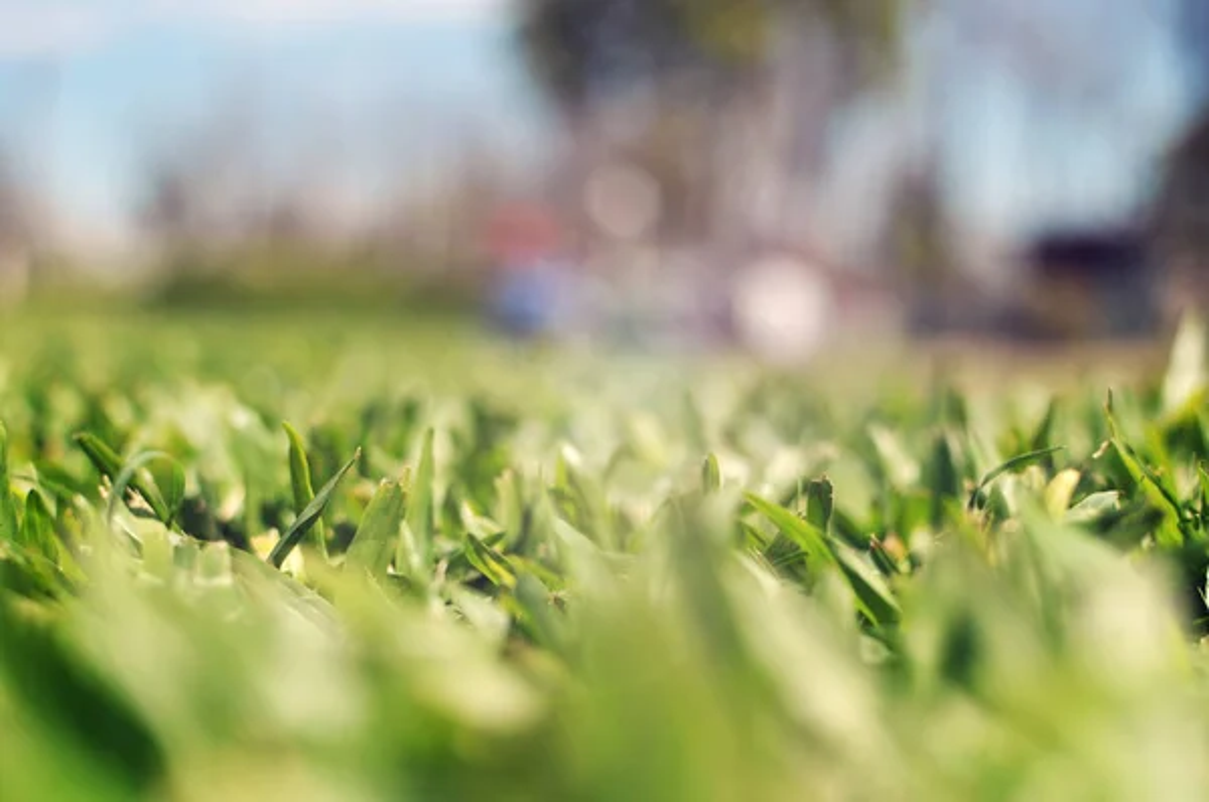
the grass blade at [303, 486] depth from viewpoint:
41.5 cm
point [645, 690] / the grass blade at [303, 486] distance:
8.0 cm
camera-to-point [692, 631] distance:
40.0 cm
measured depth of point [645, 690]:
39.8 cm
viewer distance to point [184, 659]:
40.0 cm
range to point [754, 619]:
40.0 cm
